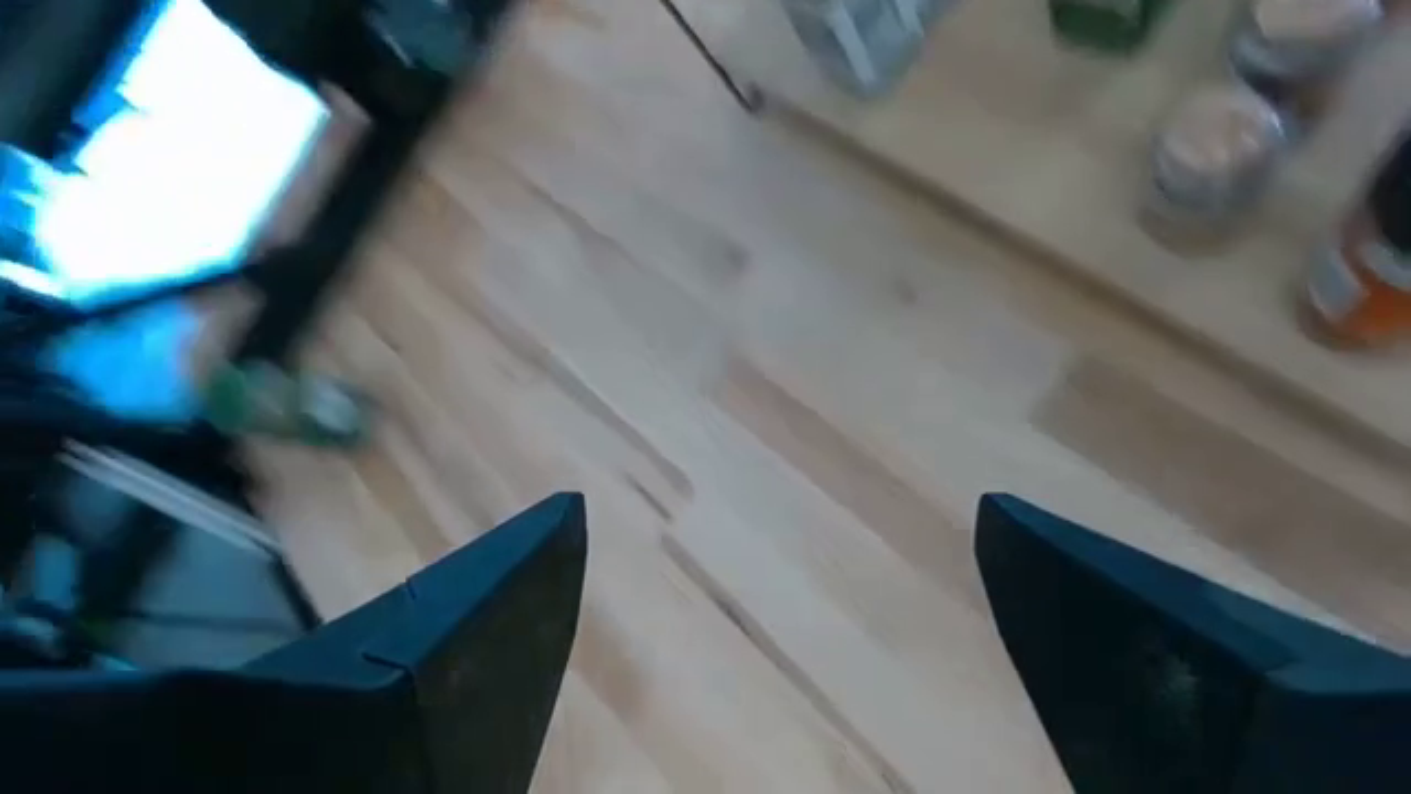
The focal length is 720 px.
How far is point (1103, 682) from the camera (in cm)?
7.7
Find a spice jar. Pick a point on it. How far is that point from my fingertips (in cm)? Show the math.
Where the fingertips would meet: at (788, 521), depth ~ 10.9 cm
Spice jar: at (1218, 151), depth ~ 23.4 cm
Forward = object depth - fingertip depth = 23.4 - 10.9 = 12.5 cm
Right of the fingertips ~ 15.5 cm
Down from the fingertips ~ -10.1 cm
Straight-line distance = sqrt(forward**2 + right**2 + down**2) = sqrt(12.5**2 + 15.5**2 + (-10.1)**2) = 22.3 cm
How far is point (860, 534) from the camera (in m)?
0.365
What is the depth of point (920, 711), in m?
0.334
